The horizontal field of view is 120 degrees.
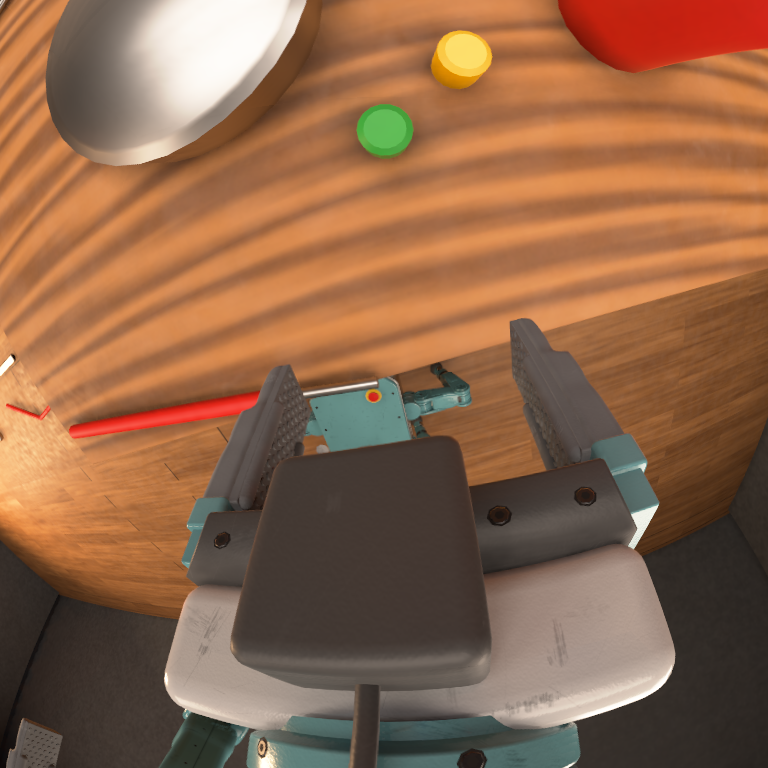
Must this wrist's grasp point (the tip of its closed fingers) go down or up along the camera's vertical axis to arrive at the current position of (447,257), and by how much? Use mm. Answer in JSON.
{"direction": "up", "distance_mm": 105}

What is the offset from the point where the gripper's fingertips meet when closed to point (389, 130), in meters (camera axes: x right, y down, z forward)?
(-0.004, -0.169, 0.053)

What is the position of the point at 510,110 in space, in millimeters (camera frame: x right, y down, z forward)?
(105, -228, 232)

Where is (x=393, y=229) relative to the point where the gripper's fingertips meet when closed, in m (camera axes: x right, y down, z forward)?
(0.000, -0.125, 0.135)

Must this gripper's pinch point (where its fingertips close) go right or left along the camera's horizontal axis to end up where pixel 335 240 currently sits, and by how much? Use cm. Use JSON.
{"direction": "left", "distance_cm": 5.0}

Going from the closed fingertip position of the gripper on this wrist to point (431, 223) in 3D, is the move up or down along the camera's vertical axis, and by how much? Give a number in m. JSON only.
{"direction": "up", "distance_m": 0.130}

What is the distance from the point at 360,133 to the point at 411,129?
0.036m

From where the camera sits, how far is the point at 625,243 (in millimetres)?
286

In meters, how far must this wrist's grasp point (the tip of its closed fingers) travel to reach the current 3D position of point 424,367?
1.191

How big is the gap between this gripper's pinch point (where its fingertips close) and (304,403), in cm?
4.8

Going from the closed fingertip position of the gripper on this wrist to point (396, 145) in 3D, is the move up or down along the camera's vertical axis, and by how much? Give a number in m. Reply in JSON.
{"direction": "up", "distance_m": 0.159}

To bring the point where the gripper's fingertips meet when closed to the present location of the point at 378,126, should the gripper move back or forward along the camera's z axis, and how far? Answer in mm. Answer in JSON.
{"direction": "forward", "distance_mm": 51}

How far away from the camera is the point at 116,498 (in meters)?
1.884

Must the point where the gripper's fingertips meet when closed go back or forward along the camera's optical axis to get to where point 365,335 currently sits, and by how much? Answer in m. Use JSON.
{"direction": "forward", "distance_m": 0.189}

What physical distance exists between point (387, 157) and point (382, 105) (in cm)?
4.8

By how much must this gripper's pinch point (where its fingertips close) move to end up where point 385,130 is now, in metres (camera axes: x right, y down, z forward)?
(-0.007, -0.169, 0.053)

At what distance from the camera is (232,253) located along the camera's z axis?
11.93 inches

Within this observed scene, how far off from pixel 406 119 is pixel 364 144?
0.035 meters

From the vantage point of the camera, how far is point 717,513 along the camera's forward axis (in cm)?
201.5

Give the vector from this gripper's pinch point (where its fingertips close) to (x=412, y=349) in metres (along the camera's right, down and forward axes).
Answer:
(0.020, -0.027, 0.197)
